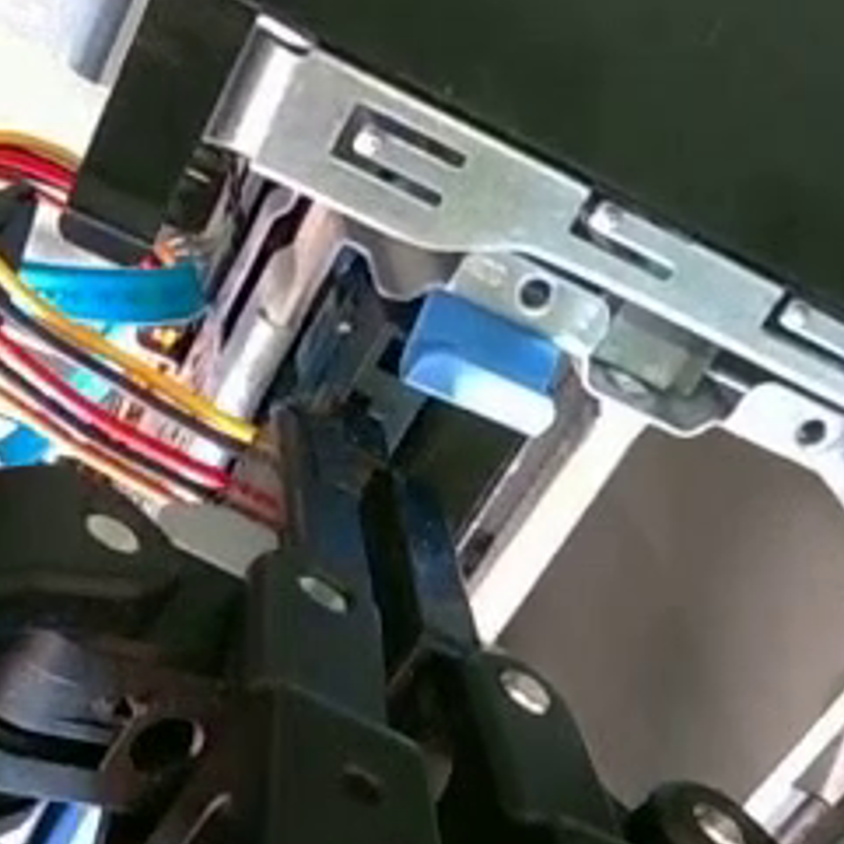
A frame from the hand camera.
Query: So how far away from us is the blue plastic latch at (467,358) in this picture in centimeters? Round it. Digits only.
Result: 14
